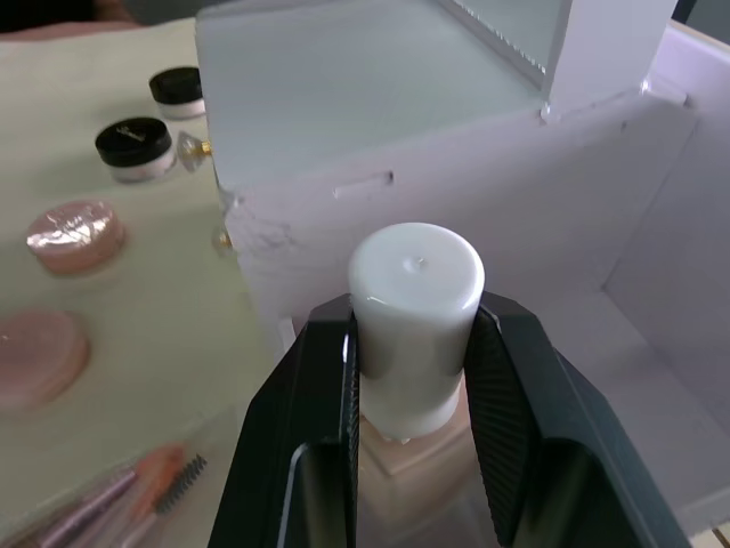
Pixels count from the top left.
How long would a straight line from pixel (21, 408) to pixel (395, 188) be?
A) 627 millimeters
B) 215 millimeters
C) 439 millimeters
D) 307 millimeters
B)
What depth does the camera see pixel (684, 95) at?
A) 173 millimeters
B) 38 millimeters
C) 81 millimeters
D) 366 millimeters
A)
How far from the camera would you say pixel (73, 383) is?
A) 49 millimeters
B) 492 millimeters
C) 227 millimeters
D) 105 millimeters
C)
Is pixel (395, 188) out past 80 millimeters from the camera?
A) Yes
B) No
A)
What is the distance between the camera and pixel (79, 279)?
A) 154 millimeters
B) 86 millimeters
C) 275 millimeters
C)
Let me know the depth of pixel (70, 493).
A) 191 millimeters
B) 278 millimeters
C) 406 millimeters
A)
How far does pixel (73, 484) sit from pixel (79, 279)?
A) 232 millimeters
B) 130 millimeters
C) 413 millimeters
B)
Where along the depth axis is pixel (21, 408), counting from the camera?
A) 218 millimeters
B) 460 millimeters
A)
